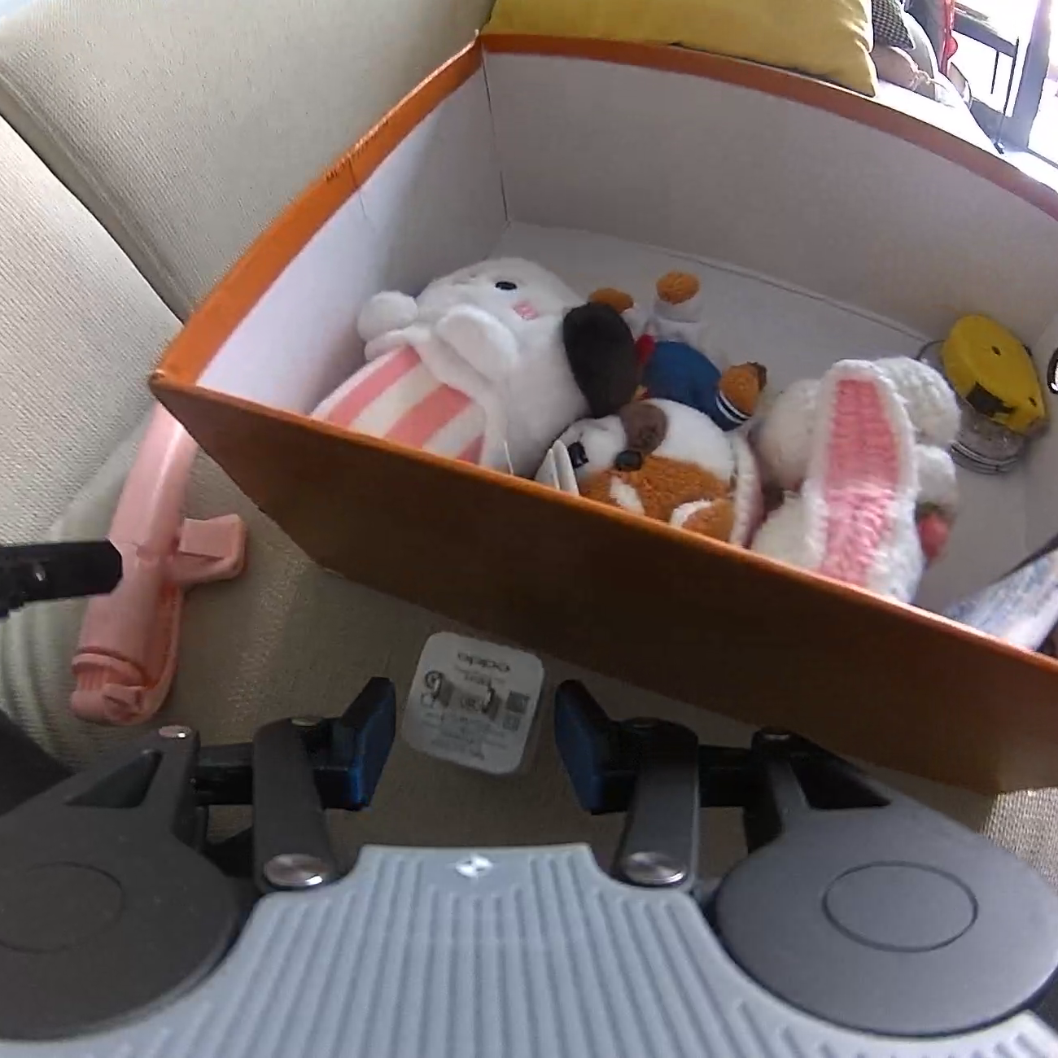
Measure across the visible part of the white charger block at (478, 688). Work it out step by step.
True size ≈ 3.1 cm
Opposite edges: (456, 764), (492, 642)
Apparent size = sqrt((492 - 456)^2 + (764 - 642)^2) = 127 px
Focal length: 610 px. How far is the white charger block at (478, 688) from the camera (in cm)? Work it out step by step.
Depth = focal length * true size / apparent size = 610 * 3.1 / 127 = 14.9 cm
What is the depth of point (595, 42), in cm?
18.3
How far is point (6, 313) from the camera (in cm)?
25.3
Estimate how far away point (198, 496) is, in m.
0.250
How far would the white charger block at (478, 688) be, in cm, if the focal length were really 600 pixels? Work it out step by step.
Depth = focal length * true size / apparent size = 600 * 3.1 / 127 = 14.6 cm
